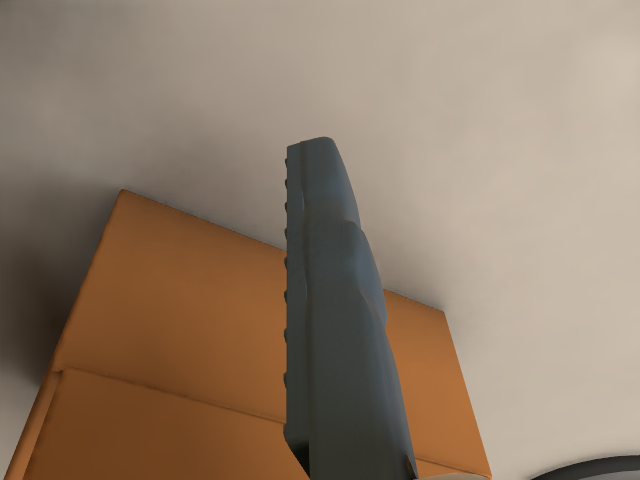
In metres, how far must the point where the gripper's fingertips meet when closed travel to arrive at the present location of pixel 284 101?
0.061

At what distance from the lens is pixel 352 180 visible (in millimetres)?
209

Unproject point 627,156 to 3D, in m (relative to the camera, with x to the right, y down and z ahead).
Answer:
(0.114, -0.031, 0.208)

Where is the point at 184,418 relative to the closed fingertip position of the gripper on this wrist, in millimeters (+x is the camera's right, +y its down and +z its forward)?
(-31, 62, 14)

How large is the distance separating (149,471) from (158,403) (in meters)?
0.019

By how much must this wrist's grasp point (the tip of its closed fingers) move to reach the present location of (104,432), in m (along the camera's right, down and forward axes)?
(-0.047, 0.061, 0.001)

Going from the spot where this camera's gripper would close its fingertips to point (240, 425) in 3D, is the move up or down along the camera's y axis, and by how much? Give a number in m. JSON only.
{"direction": "down", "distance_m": 0.066}

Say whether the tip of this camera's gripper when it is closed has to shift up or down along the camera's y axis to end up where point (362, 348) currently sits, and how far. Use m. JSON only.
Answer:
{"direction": "down", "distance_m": 0.029}

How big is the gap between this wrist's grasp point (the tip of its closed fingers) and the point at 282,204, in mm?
79

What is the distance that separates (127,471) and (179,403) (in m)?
0.023

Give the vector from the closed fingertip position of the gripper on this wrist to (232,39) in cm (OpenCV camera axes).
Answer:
(-2.2, -4.8, 3.7)

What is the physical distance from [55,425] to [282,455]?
0.060m

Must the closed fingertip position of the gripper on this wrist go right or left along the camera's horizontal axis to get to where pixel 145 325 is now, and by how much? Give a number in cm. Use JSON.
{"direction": "left", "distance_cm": 4.7}

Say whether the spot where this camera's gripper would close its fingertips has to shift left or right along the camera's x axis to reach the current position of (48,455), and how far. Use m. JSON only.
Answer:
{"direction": "left", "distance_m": 0.056}

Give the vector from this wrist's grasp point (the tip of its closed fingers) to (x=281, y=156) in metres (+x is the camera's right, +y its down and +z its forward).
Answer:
(-0.008, -0.016, 0.065)

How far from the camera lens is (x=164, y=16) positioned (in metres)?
0.167

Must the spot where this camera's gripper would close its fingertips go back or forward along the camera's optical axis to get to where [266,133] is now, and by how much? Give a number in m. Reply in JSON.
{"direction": "forward", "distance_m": 0.058}

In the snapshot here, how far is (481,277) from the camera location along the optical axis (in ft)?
0.803

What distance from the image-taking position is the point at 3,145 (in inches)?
7.58

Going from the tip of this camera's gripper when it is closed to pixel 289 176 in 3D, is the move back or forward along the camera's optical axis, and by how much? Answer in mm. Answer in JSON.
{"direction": "back", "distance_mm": 18}
